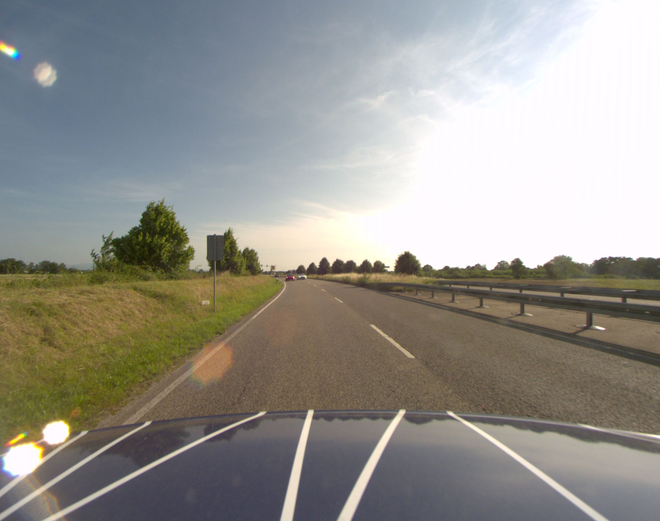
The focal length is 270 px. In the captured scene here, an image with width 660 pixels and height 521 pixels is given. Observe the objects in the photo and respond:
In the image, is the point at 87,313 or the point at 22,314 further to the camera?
the point at 87,313

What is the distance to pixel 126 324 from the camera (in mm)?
6265

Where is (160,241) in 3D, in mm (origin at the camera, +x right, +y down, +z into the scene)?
(-9096, -1016, 13926)

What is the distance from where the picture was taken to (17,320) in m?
4.31

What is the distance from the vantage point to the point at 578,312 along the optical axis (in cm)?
678

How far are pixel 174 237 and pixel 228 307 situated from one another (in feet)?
21.6

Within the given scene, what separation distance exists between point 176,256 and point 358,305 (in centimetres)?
1049

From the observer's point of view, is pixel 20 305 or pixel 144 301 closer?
pixel 20 305

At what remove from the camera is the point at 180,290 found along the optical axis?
419 inches

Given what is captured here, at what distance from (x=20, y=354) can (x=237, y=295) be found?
33.1 feet

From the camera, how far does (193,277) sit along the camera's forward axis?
666 inches

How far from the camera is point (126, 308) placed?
6827 mm

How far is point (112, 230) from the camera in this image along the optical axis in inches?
1501

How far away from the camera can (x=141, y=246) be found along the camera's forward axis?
13319mm

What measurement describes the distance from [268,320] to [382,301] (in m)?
7.31

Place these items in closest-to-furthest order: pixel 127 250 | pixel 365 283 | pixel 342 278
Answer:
pixel 127 250 < pixel 365 283 < pixel 342 278

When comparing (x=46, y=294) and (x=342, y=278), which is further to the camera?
(x=342, y=278)

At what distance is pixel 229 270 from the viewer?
29.9 m

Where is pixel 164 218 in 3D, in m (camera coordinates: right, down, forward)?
(-9.22, -2.33, 14.56)

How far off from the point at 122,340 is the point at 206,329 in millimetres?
2037

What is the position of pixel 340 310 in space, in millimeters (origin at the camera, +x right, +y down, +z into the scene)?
(424, 2163, 11524)

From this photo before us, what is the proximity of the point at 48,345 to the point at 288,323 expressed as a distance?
5.67m

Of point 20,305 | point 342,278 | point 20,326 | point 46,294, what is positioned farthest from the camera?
point 342,278
